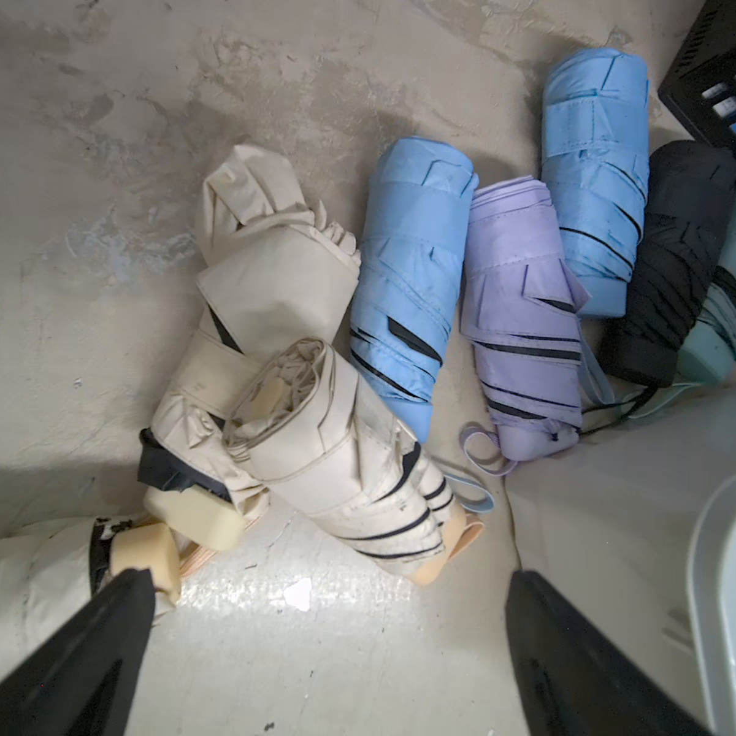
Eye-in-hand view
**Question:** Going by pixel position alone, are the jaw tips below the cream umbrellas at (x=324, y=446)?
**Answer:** Yes.

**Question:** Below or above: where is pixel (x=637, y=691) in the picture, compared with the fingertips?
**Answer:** Pixel (x=637, y=691) appears below the fingertips in the picture.

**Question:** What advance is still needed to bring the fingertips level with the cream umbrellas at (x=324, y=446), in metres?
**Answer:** Estimated 0.065 metres.

